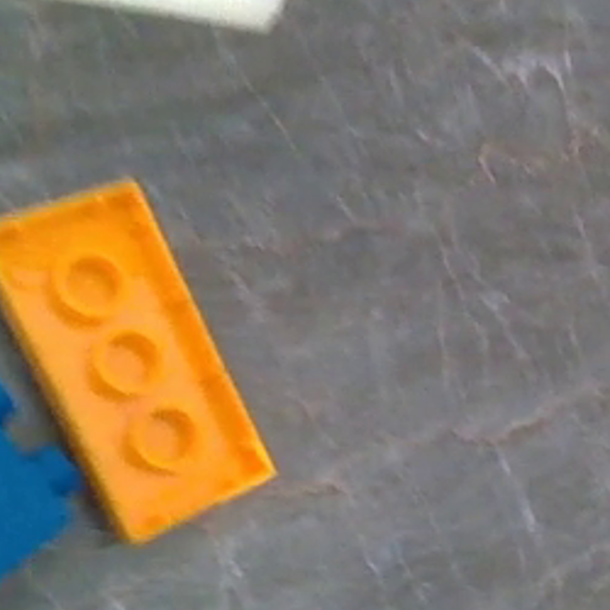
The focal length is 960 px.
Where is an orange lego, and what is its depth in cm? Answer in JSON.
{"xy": [125, 362], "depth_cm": 18.4}
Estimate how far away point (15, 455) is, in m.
0.152
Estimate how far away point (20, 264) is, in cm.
17.6
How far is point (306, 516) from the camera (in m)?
0.210
